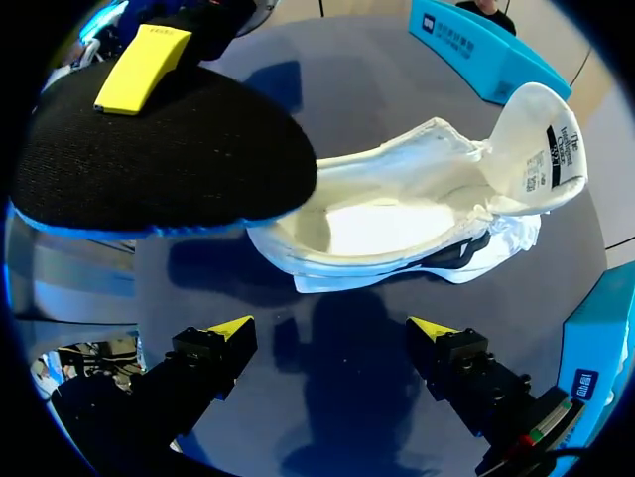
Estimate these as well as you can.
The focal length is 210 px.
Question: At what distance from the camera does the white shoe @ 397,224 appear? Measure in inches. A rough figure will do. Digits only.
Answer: 7

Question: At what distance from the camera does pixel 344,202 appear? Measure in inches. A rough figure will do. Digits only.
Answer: 7

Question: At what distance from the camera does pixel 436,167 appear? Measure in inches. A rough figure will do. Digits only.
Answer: 5

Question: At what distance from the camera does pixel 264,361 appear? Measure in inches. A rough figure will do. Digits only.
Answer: 7

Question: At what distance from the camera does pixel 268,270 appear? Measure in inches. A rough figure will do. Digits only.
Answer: 8

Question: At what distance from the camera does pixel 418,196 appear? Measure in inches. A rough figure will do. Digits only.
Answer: 7

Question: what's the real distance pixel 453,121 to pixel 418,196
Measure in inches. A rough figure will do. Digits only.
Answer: 7

